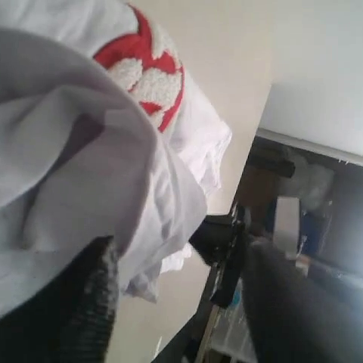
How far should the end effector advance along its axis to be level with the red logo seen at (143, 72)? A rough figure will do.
Roughly 8 cm.
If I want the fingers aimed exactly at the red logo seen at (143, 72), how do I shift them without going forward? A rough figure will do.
Left by 2 cm, up by 5 cm.
